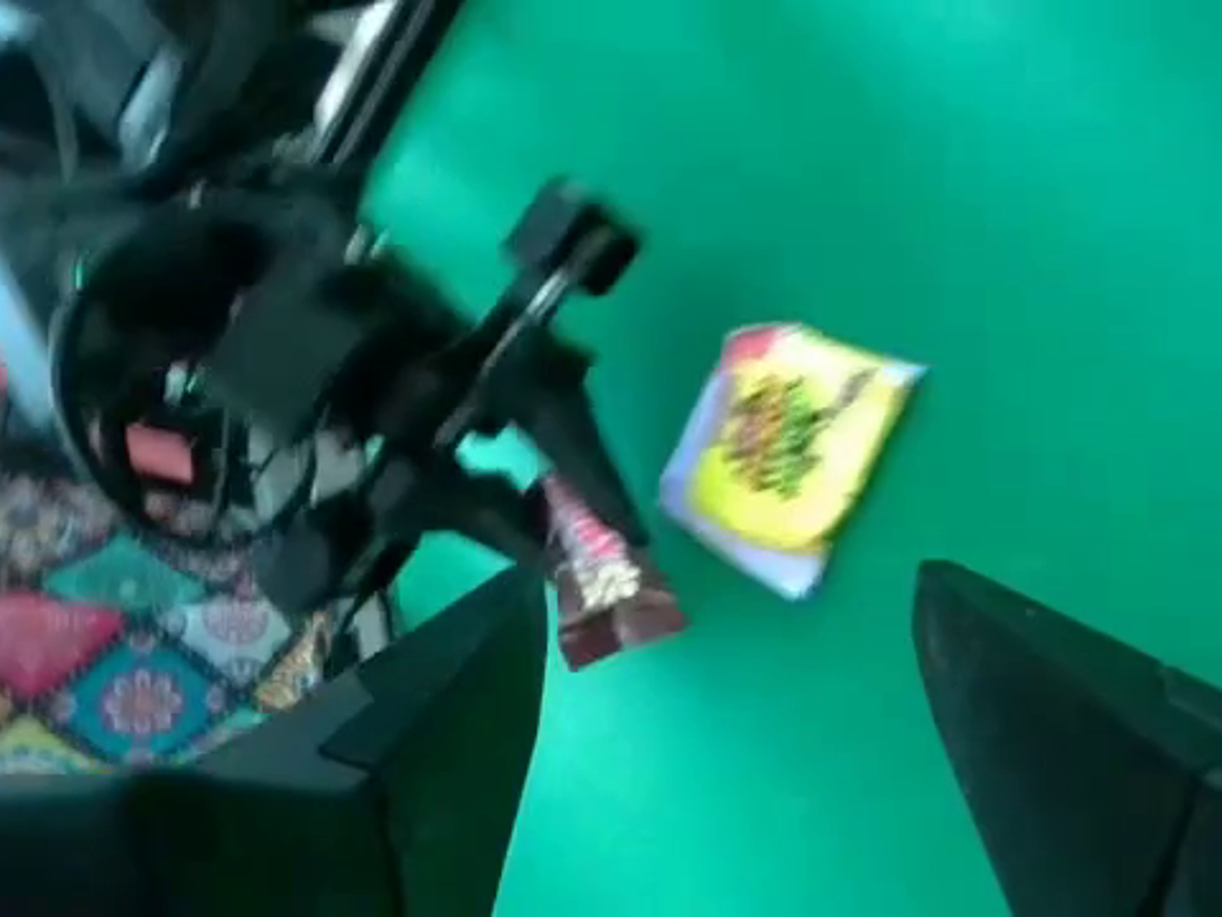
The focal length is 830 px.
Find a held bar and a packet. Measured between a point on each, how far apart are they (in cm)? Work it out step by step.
Held bar: at (604, 584), depth: about 26.5 cm
Packet: at (787, 447), depth: about 27.3 cm
Offset across the image: about 7.4 cm
Depth offset = 27.3 - 26.5 = 0.8 cm
Total distance = sqrt(offset across the image^2 + depth offset^2) = sqrt(7.4^2 + 0.8^2) = 7.4 cm
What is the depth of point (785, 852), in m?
0.252
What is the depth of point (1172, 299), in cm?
20.3
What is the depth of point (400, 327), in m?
0.269
